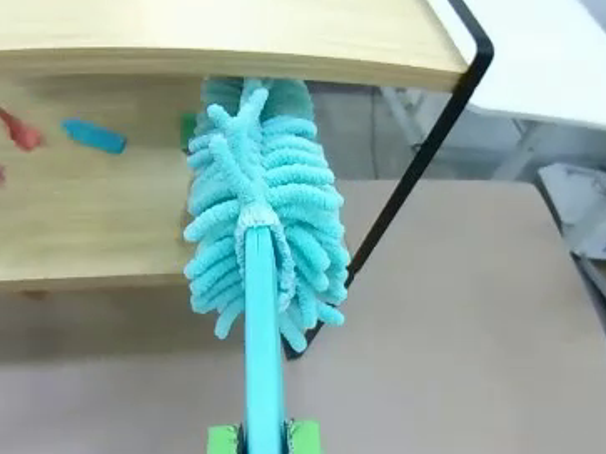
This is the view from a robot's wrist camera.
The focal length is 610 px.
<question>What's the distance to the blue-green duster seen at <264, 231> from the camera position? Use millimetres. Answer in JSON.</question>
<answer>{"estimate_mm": 197}</answer>
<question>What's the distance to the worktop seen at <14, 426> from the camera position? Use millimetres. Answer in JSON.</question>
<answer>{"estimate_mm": 439}</answer>
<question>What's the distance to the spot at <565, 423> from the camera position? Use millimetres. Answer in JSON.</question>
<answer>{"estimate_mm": 603}</answer>
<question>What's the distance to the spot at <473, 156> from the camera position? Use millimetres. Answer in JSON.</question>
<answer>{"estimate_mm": 2154}</answer>
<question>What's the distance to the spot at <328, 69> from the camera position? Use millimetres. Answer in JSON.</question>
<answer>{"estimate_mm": 272}</answer>
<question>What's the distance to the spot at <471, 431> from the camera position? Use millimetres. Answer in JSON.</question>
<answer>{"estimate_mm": 564}</answer>
